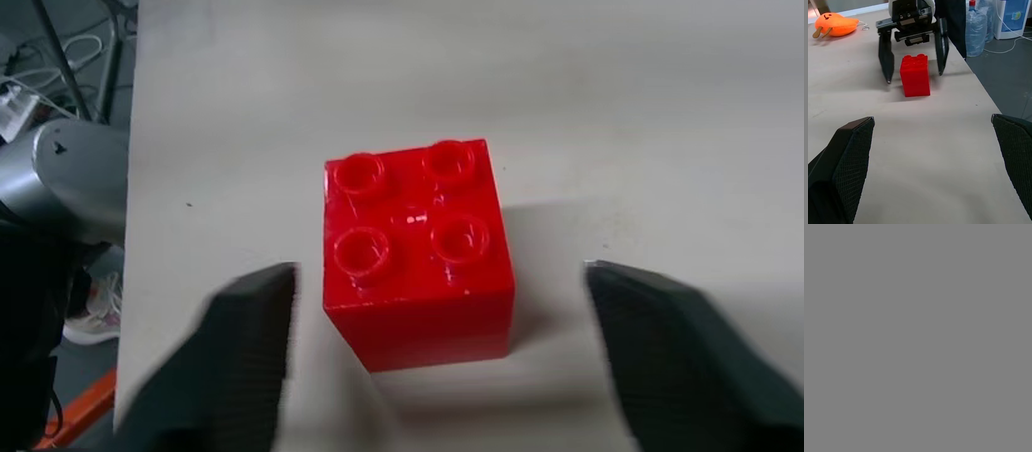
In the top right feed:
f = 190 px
Input: Give me the direct distance from the red cube at 915,77 to pixel 926,57.
Options: 30 millimetres | 7 millimetres | 3 millimetres | 15 millimetres
Output: 30 millimetres
Input: Can you tell how far the red cube at 915,77 is from the camera?
Options: 214 millimetres | 110 millimetres
Output: 214 millimetres
Input: How far are pixel 946,205 and pixel 905,25 from each other?
Options: 379 millimetres | 217 millimetres
Output: 217 millimetres
Input: Compute the depth of pixel 895,63 in camera coordinates.
Options: 136 millimetres | 1369 millimetres | 635 millimetres | 294 millimetres
Output: 294 millimetres
